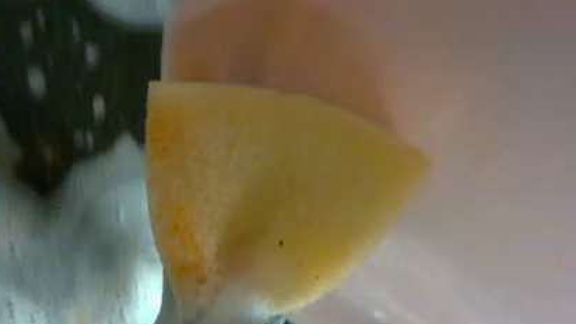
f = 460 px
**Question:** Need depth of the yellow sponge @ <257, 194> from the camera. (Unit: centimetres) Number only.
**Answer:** 8

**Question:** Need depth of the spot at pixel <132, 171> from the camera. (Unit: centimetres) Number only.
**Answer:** 17

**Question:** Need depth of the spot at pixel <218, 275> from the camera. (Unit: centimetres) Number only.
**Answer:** 8

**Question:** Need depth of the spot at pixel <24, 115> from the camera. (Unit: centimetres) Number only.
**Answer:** 14

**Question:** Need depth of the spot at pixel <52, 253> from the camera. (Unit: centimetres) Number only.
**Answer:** 15

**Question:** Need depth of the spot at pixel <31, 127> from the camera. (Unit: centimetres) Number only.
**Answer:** 14

